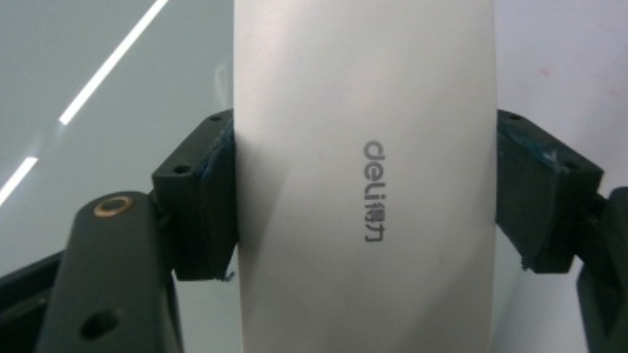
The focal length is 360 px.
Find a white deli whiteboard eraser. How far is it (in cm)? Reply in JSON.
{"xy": [365, 107], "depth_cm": 8.8}
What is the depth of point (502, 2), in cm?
30.2
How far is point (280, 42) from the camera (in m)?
0.087
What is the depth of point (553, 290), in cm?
18.1
